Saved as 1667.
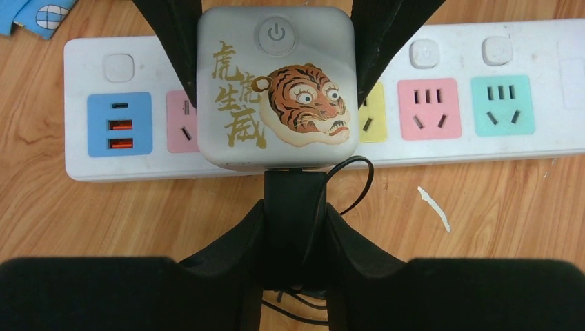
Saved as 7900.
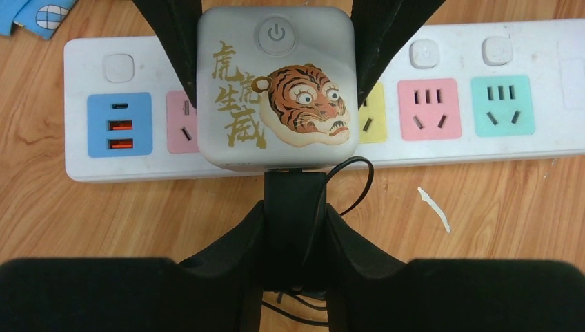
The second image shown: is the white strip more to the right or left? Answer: Right
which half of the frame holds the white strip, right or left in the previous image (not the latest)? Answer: Right
